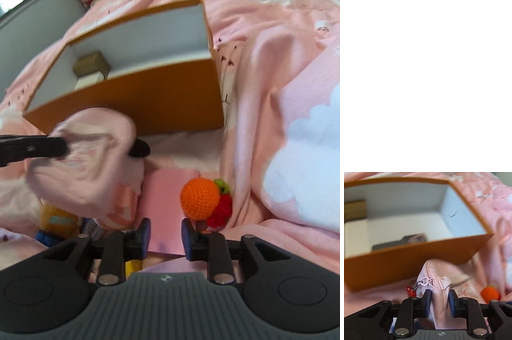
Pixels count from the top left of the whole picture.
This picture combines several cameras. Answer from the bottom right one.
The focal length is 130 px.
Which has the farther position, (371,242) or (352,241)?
(371,242)

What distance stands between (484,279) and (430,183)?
29.3 centimetres

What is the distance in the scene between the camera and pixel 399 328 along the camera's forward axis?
6.3cm

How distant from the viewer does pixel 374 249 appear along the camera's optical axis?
0.819ft

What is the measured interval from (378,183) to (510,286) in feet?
1.330

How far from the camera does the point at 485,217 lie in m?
0.326

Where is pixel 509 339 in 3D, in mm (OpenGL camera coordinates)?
(37, -39, -44)

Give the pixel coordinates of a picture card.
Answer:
(416,238)

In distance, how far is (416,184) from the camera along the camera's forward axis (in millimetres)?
320

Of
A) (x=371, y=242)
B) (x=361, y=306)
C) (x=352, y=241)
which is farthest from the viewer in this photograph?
(x=371, y=242)

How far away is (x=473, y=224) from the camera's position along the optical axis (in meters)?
0.301

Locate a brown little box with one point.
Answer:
[354,210]

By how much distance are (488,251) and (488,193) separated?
57.1cm

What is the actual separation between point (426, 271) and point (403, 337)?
0.107m

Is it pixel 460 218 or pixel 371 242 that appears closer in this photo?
pixel 371 242

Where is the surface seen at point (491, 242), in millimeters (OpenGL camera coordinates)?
(151, 33, -292)

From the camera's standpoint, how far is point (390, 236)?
31.9 cm

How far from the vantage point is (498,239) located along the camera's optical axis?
315 millimetres

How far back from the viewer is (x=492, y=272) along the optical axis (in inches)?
11.37
